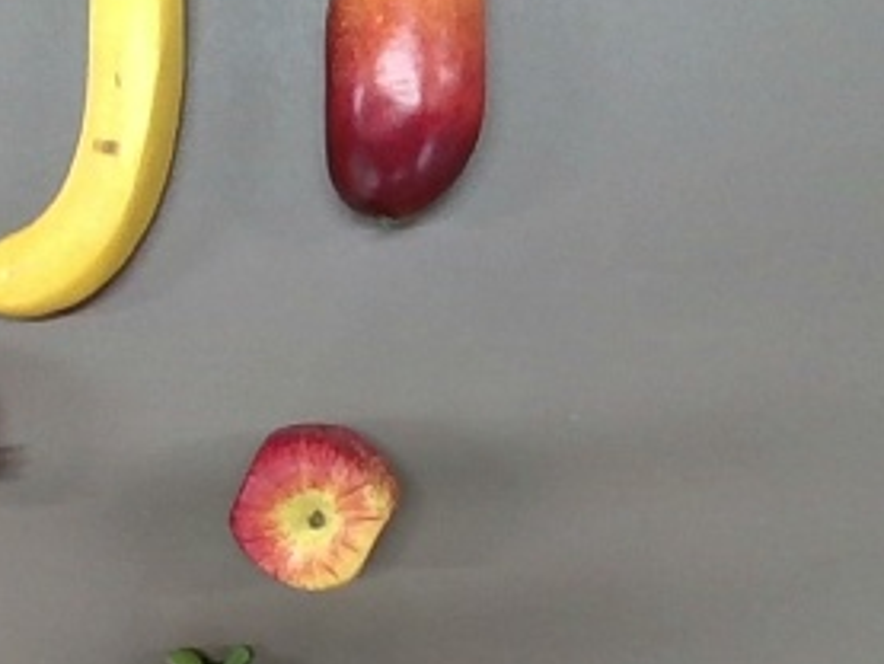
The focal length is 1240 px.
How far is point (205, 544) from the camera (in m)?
0.574
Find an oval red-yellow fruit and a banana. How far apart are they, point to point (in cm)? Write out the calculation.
Oval red-yellow fruit: pixel (406, 14), depth ≈ 46.4 cm
Banana: pixel (65, 253), depth ≈ 51.0 cm
Offset in the image plane ≈ 16.1 cm
Depth offset = 51.0 − 46.4 = 4.6 cm
Total distance = √(offset in the image plane² + depth offset²) = √(16.1² + 4.6²) = 16.7 cm
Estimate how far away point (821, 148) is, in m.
0.521
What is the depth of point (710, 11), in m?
0.511
